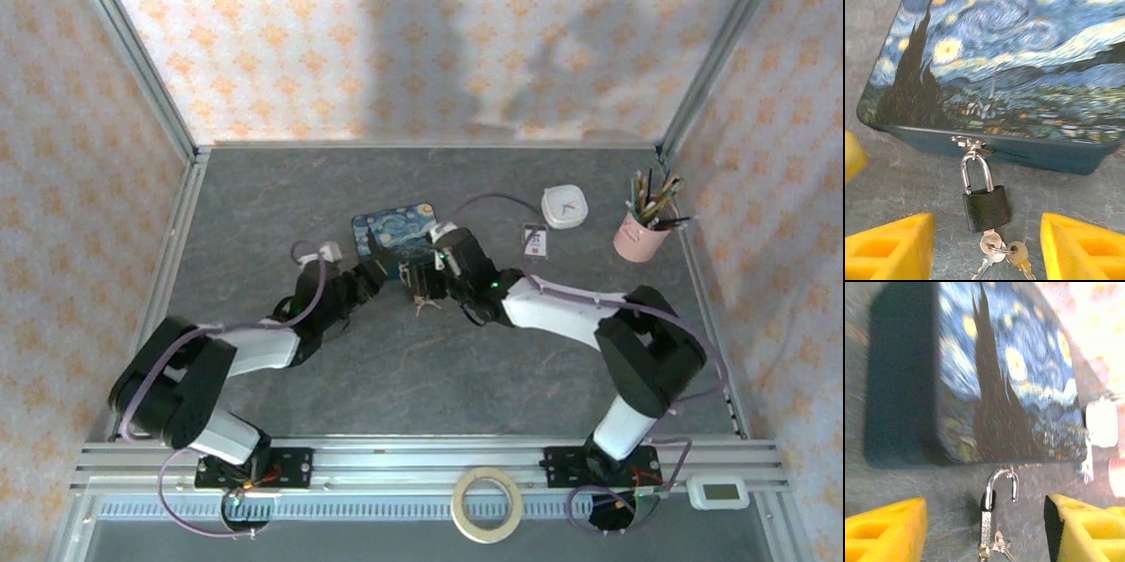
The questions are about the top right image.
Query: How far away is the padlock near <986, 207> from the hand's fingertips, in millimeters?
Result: Right now, the padlock near <986, 207> is 72 millimeters from the gripper tips.
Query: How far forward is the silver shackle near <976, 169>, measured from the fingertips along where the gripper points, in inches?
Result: Counting only the direction the gripper points, the silver shackle near <976, 169> is ahead of the jaw tips by 3.9 inches.
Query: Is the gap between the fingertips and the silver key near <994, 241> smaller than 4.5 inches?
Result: yep
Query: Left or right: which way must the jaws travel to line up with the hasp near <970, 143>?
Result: Compared with the jaws, the hasp near <970, 143> is off to the left.
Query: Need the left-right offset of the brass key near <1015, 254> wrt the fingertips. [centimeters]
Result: The lateral shift required before the jaws line up with the brass key near <1015, 254> is 2.1 centimeters right.
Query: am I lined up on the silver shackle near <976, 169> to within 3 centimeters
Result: nope
